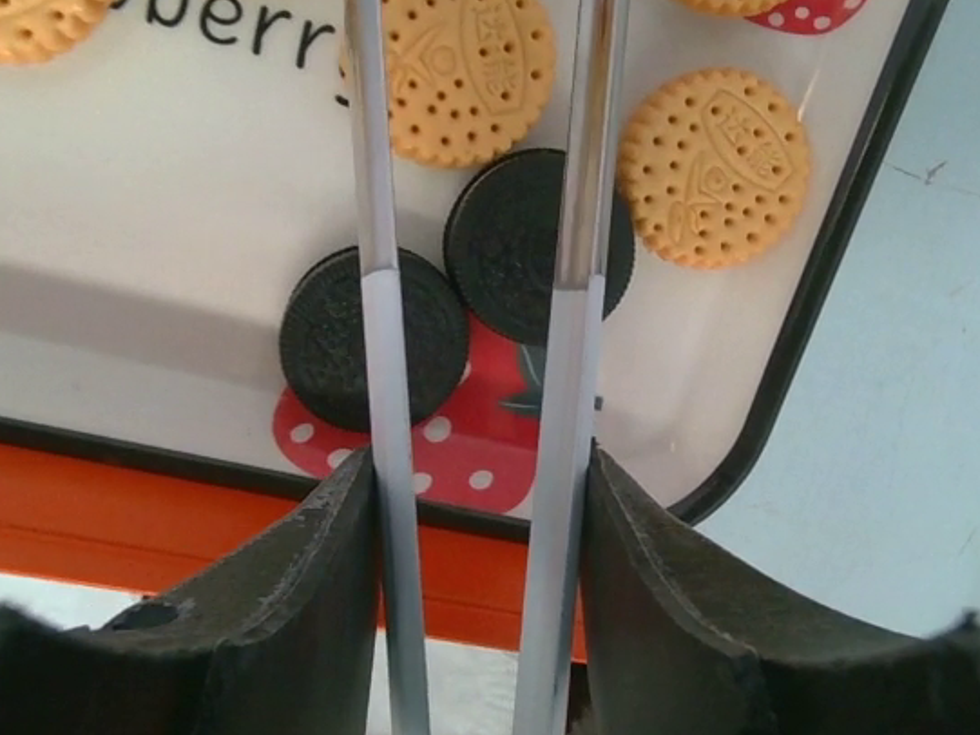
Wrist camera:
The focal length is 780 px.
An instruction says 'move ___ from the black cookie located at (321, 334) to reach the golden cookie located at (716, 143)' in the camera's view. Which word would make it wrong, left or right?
left
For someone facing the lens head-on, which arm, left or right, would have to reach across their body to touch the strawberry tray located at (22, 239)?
left
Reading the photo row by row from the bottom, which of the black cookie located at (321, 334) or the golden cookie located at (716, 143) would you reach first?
the black cookie
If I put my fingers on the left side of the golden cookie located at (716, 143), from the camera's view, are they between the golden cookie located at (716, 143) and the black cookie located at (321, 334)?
yes
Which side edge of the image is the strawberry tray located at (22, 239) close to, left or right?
left
